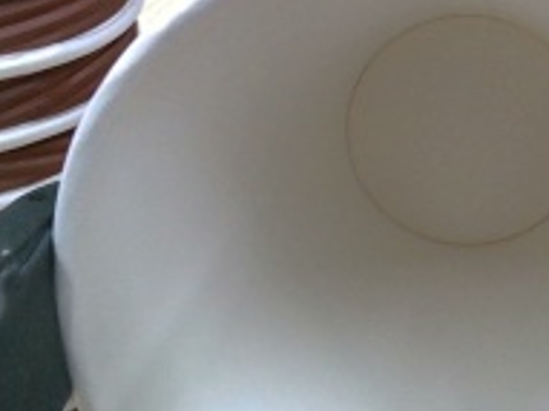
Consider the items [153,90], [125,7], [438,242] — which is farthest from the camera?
[125,7]

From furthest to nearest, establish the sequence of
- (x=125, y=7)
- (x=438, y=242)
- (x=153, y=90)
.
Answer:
(x=125, y=7) > (x=438, y=242) > (x=153, y=90)

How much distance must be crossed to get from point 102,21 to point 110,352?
0.086 m

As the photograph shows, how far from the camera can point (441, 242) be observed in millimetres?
108

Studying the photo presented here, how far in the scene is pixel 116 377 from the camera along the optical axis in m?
0.071

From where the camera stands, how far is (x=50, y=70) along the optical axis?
12.6 cm

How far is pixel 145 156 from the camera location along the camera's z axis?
2.59 inches

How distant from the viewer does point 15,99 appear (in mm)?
124

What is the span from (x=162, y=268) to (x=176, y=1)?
487 millimetres

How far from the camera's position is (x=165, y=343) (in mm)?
75

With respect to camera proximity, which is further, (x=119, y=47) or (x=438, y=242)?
(x=119, y=47)

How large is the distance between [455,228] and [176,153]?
5.7 centimetres

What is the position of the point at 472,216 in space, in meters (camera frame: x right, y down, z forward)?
(0.034, 0.002, 0.104)

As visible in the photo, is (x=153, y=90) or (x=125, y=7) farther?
(x=125, y=7)

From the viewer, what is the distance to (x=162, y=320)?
75mm

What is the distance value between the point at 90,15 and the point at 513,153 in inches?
3.48

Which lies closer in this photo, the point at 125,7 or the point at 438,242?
the point at 438,242

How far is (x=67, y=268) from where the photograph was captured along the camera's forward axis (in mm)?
66

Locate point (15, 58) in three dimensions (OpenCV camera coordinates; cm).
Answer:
(-4.8, -2.7, 11.8)

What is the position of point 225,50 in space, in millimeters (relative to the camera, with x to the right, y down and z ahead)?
(-5, -15, 61)

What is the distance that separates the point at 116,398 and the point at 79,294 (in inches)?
0.49

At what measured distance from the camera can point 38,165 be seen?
135 mm
